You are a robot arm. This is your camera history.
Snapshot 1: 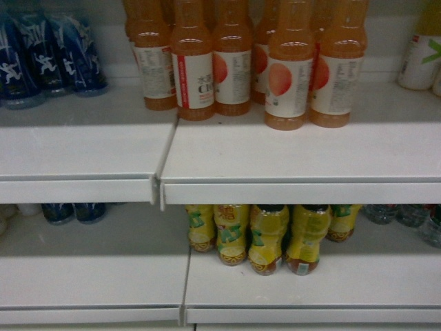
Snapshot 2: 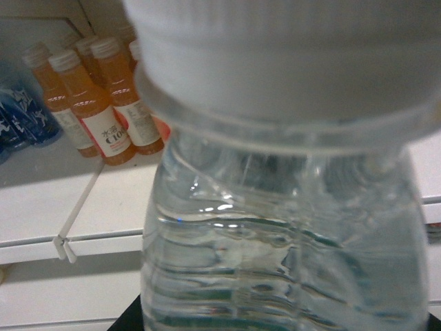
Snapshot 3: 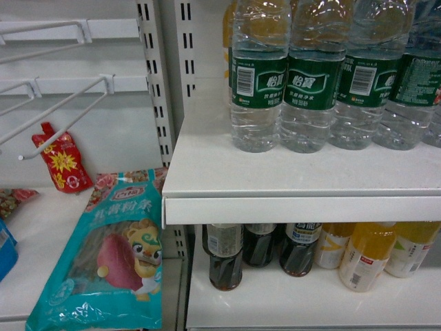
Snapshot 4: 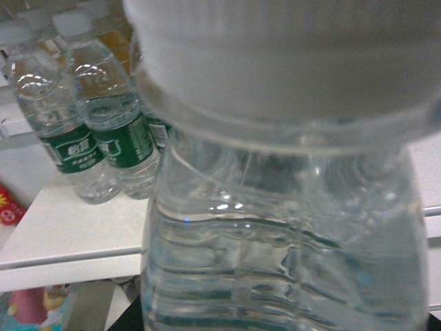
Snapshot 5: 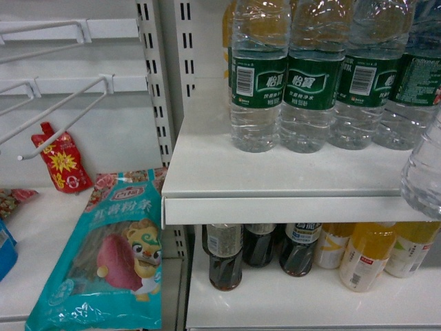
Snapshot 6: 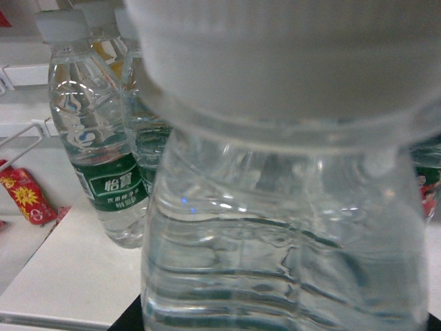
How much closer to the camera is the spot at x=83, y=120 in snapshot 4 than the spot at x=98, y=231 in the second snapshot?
0.080m.

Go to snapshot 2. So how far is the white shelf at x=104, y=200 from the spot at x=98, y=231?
About 0.065m.

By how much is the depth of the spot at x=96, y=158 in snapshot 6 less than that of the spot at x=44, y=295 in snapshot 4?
0.281m.

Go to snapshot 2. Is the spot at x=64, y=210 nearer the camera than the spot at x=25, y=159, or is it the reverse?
The spot at x=64, y=210.

